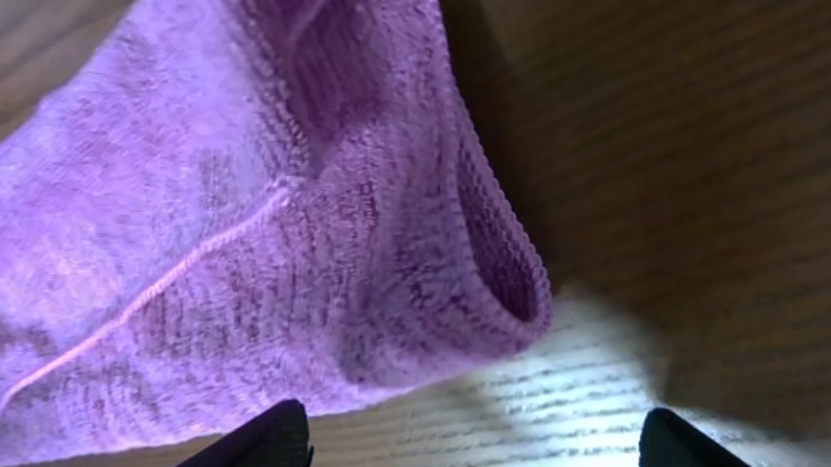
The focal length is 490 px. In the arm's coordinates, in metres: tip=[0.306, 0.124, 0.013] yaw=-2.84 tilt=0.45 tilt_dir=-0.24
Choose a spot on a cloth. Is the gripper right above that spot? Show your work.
Cloth: at (266, 251)
Spot straight below the gripper: (514, 387)
Gap right in the picture: about -0.065 m
Gap up in the picture: about 0.032 m
Picture right, in the arm's axes = (cos(yaw), sin(yaw)) = (cos(-2.84), sin(-2.84)) = (-0.955, -0.297)
Picture up, in the arm's axes = (-sin(yaw), cos(yaw)) = (0.297, -0.955)
Move = gap right * picture right + gap up * picture up = -0.065 * (-0.955, -0.297) + 0.032 * (0.297, -0.955) = (0.072, -0.011) m
New position = tip + move = (0.306, 0.124) + (0.072, -0.011) = (0.378, 0.113) m
Length of the move = sqrt(0.072^2 + (-0.011)^2) = 0.073 m
Lined up (within 0.02 m)? 0.073 >= 0.02, so no
